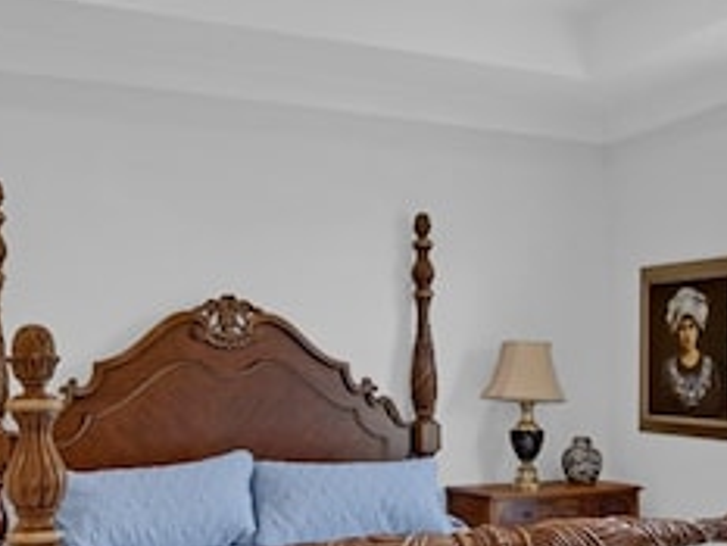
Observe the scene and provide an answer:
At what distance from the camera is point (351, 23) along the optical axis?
14.0ft

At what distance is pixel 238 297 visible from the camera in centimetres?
450

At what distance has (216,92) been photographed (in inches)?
179

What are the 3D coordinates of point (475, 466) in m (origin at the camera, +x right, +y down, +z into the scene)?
(0.55, 0.96, 5.02)

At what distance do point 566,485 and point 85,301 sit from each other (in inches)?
94.1

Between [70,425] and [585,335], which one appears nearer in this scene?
[70,425]

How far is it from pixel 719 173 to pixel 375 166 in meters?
1.58

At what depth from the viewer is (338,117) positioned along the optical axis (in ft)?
15.9

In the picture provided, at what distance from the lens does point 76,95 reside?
14.2 ft

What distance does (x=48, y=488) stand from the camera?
75.4 inches

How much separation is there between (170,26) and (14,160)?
2.79 feet

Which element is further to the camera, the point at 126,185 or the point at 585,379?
the point at 585,379

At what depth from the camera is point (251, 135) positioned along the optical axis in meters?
4.66

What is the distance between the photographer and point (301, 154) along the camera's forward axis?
4.75m

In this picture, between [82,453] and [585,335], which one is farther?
[585,335]

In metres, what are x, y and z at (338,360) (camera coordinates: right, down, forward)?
(-0.11, 0.40, 4.65)

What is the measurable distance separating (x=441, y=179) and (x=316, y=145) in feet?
2.21

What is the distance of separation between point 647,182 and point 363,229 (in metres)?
1.50

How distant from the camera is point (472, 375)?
16.6 feet

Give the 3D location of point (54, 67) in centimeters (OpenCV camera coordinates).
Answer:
(-125, -82, 425)

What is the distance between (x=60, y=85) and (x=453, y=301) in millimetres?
2060
